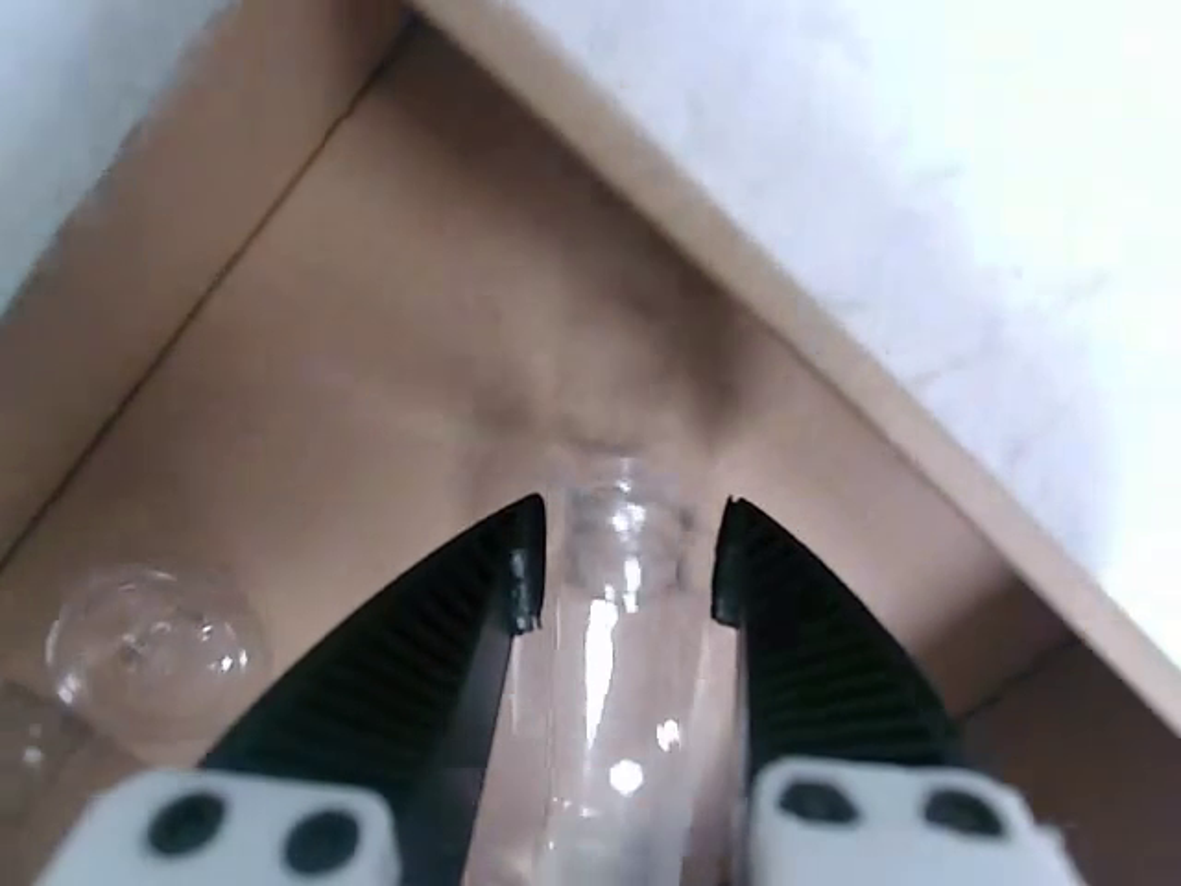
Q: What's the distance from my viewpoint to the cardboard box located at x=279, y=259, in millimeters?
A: approximately 135 mm
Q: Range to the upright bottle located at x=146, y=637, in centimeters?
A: approximately 15.6 cm
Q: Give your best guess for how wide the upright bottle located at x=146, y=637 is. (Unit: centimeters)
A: approximately 4.2 cm
